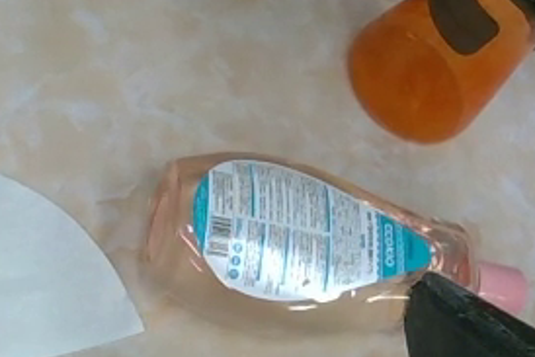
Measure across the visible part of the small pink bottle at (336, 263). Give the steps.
Real span: about 7.2 cm
Endpoints: (324, 330), (351, 187)
Span in pixels = sqrt((351 - 324)^2 + (330 - 187)^2) = 146 px
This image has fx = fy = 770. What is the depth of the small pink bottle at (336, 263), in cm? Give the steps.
Distance = focal length * real span / span in pixels = 770 * 7.2 / 146 = 38.0 cm
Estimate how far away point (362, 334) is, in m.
0.41
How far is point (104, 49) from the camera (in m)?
0.43
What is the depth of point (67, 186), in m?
0.39
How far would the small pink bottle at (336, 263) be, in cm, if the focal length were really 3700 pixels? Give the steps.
Distance = focal length * real span / span in pixels = 3700 * 7.2 / 146 = 182.5 cm
